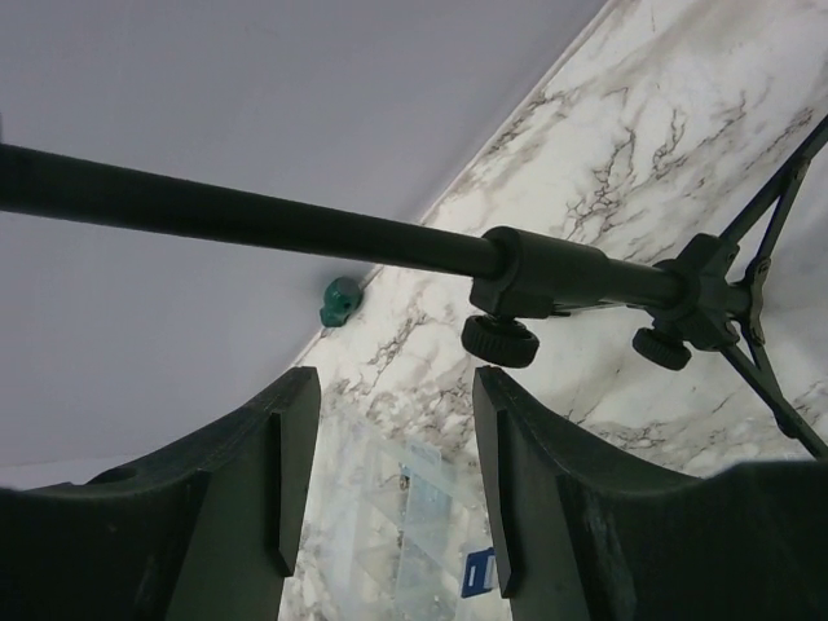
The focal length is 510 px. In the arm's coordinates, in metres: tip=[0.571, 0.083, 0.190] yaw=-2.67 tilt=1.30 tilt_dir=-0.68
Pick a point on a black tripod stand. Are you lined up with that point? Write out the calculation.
Black tripod stand: pixel (533, 277)
Where the gripper would land if lowered straight down: (696, 391)
Error right in the image ≈ 0.039 m, after correcting for the viewing angle (in raw pixels, the point is left of the landing spot)
Error up in the image ≈ 0.024 m
Image right, in the arm's axes = (cos(yaw), sin(yaw)) = (cos(-2.67), sin(-2.67)) = (-0.891, -0.454)
Image up, in the arm's axes = (-sin(yaw), cos(yaw)) = (0.454, -0.891)
Move = error right × image right + error up × image up = 0.039 × (-0.891, -0.454) + 0.024 × (0.454, -0.891) = (-0.024, -0.039) m
Target = tip + move = (0.571, 0.083) + (-0.024, -0.039) = (0.547, 0.044) m
Length of the move = √((-0.024)² + (-0.039)²) = 0.046 m
Lined up (within 0.02 m)? 0.046 ≥ 0.02, so no
